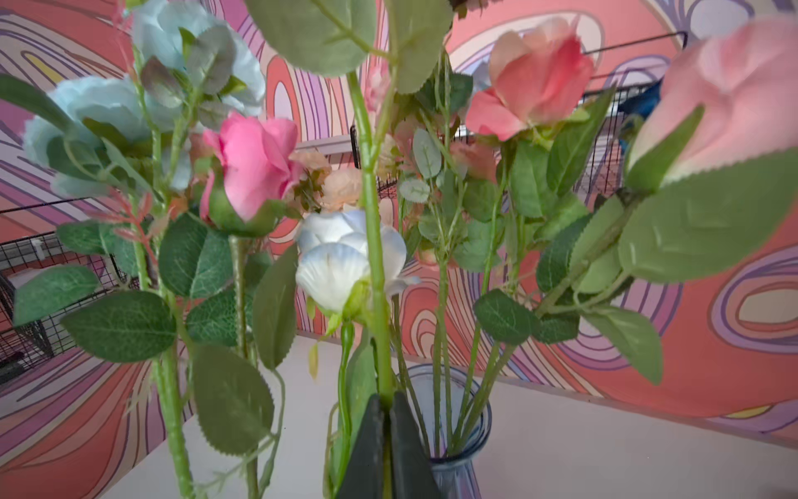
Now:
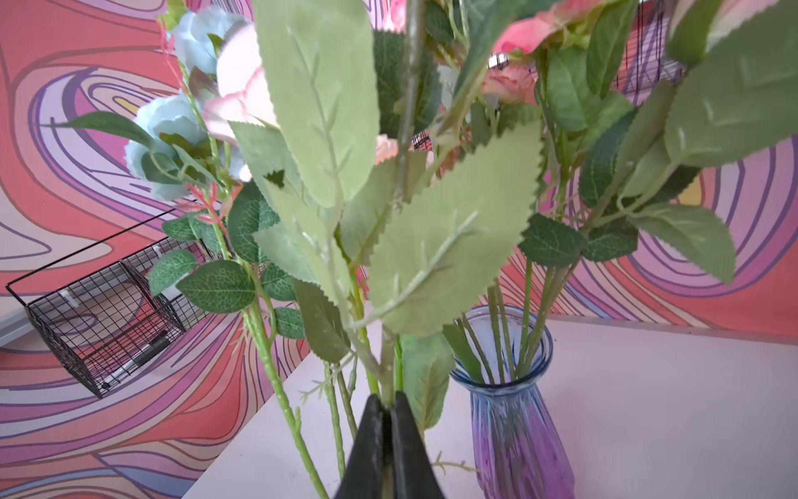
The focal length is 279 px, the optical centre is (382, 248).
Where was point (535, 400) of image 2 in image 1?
[468, 474]
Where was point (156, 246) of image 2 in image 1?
[37, 240]
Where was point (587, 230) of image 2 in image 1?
[540, 313]
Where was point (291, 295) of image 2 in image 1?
[222, 341]
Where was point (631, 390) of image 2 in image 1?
[544, 455]
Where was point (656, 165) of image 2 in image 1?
[609, 270]
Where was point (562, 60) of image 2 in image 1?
[527, 153]
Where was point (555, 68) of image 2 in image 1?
[520, 159]
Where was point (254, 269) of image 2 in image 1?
[180, 305]
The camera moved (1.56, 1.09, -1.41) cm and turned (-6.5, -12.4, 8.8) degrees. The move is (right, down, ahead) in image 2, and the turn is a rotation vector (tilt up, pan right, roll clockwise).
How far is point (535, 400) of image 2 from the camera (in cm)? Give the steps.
Same point in image 1: (468, 474)
Lens distortion: small, but non-square pixels can throw off triangulation
Depth by eye ≈ 27.5 cm
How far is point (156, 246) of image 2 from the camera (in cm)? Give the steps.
Same point in image 1: (37, 240)
Lens distortion: small
Without the rotation = (37, 240) rotated by (6.5, 12.4, -8.8) degrees = (159, 252)
Disparity in y = 252 − 246 = 6 px, too small to triangulate
Depth by eye ≈ 50.6 cm
